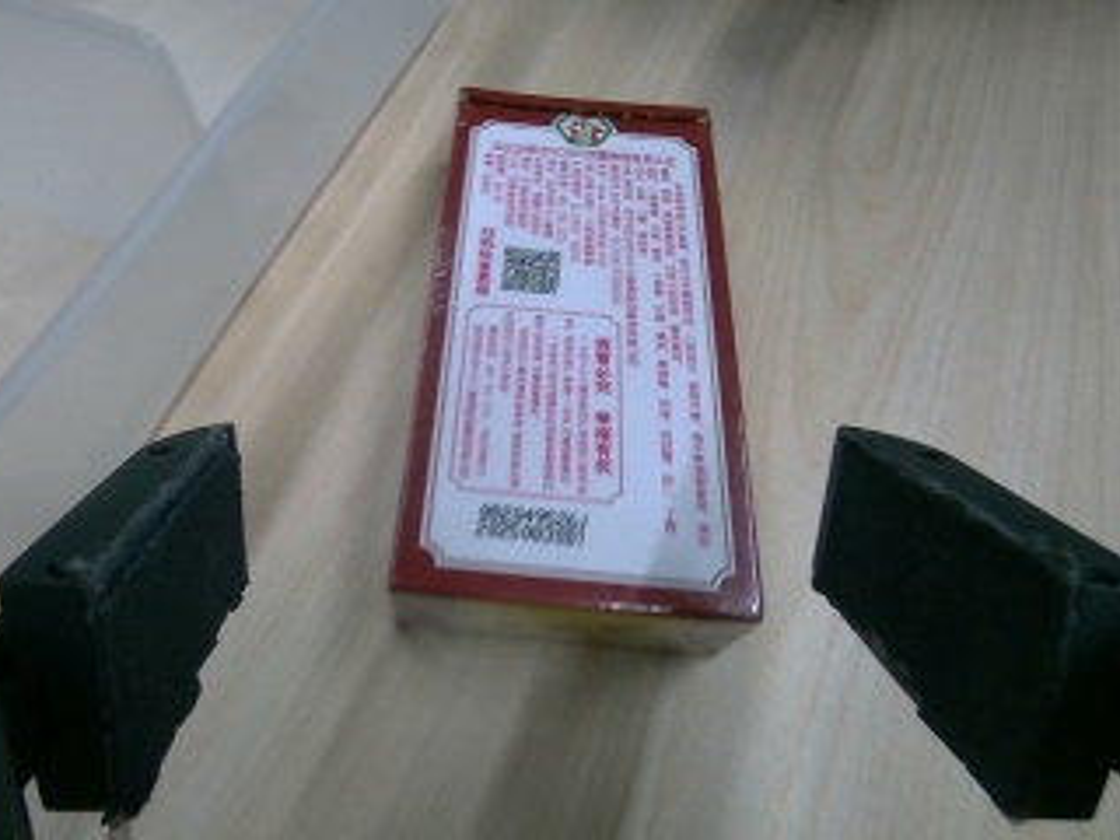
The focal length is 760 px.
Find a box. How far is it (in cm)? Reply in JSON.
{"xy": [575, 512], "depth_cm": 12.3}
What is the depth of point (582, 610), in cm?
11.6
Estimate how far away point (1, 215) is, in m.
0.18
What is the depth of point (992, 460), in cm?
15.9
